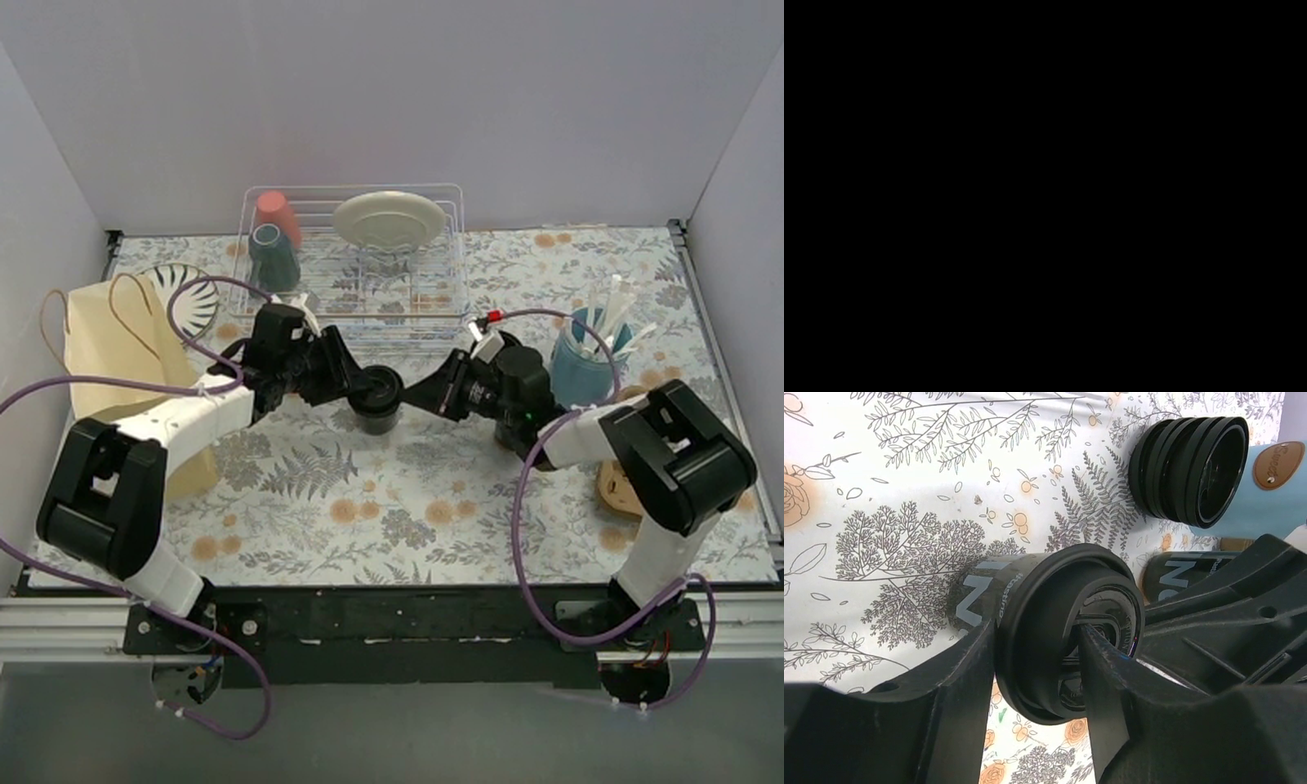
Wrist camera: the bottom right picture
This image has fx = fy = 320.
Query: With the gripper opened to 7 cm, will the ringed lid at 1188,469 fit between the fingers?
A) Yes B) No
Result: B)
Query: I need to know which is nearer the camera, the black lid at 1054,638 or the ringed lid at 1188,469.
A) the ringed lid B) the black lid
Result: B)
